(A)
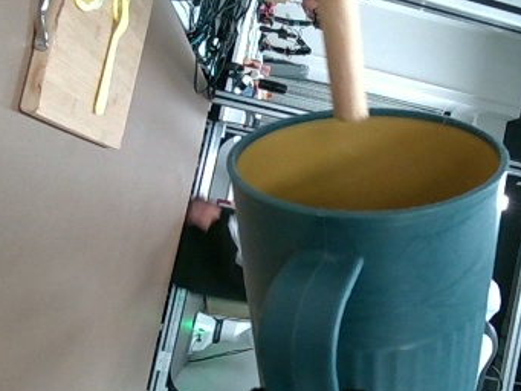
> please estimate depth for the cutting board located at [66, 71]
65.7 cm
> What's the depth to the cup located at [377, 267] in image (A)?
13.6 cm
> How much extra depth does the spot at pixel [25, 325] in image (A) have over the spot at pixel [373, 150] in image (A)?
55.9 cm
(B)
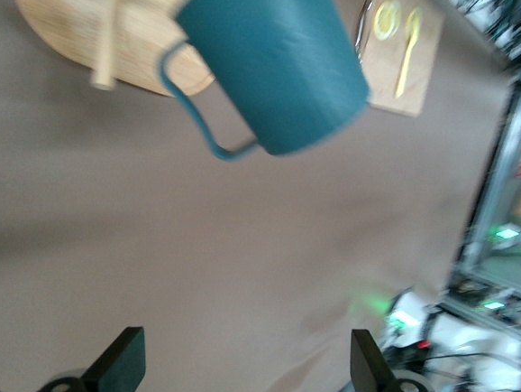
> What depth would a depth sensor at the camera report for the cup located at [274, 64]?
17.3 cm
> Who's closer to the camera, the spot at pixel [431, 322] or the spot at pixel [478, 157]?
the spot at pixel [431, 322]
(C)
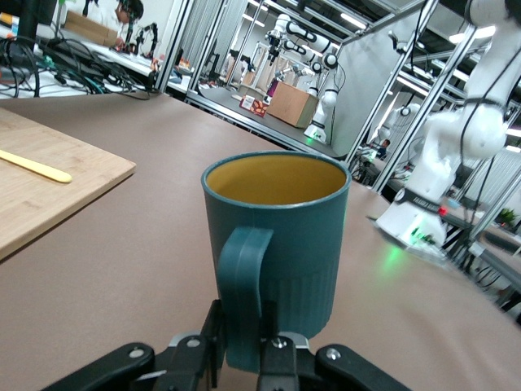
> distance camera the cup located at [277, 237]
13.7 cm
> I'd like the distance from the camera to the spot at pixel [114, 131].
71.6 cm
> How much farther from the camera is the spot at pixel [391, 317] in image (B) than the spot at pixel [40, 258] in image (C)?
94.0 cm
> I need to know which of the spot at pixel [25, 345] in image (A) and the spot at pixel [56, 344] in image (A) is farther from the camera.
the spot at pixel [56, 344] in image (A)
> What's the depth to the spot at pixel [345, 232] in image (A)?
13.3 cm
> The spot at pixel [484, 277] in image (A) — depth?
15.4 cm
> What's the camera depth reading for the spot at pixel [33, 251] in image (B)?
36.2 cm
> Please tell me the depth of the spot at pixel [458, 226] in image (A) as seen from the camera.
13.6 cm
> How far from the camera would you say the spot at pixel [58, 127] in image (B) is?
34.6 cm
